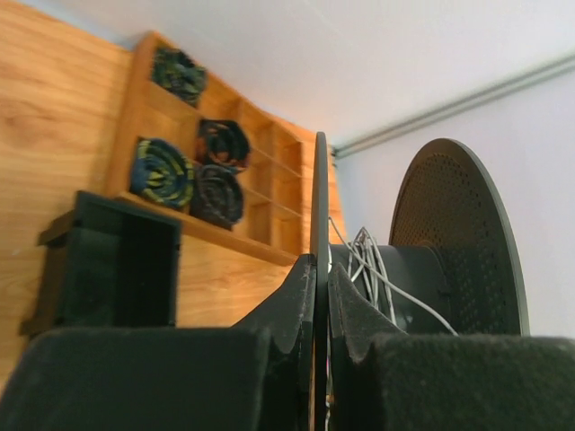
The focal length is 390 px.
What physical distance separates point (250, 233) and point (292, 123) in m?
0.332

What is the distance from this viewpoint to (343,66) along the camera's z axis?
0.701 metres

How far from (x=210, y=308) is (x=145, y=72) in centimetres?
33.6

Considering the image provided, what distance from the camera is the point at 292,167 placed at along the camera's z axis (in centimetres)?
78.8

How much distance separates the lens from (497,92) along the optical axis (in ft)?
2.679

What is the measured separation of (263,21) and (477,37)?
0.382m

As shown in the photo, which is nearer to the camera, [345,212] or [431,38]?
[431,38]

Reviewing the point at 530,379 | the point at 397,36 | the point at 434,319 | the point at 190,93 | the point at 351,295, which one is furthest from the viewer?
the point at 397,36

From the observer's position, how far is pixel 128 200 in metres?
0.464

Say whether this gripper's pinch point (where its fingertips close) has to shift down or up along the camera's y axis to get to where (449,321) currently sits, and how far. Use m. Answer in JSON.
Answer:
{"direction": "down", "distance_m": 0.027}

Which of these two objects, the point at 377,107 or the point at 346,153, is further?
the point at 346,153

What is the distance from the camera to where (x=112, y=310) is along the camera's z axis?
0.463m

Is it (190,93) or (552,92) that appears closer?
(190,93)

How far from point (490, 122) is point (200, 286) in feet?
2.325

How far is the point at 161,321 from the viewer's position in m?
0.436

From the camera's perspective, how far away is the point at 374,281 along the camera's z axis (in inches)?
6.70

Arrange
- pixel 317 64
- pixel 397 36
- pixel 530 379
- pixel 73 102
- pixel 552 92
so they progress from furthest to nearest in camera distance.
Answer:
pixel 552 92, pixel 317 64, pixel 397 36, pixel 73 102, pixel 530 379

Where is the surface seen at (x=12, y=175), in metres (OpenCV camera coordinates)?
(-0.282, -0.041, 0.424)

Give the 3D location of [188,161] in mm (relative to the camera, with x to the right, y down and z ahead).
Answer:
(-132, -73, 536)

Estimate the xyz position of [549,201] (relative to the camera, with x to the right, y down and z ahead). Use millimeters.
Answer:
(537, -29, 743)

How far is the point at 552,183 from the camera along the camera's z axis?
2.439 ft

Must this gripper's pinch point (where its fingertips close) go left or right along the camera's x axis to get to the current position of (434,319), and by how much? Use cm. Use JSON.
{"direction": "right", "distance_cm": 5.2}

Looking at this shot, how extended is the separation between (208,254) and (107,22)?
344 millimetres

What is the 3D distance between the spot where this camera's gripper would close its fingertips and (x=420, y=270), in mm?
59

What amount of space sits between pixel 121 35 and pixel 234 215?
29.6 cm

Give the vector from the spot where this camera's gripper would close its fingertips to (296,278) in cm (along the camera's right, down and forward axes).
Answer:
(-1.1, -0.1, -3.0)

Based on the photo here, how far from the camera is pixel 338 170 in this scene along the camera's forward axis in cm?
107.4
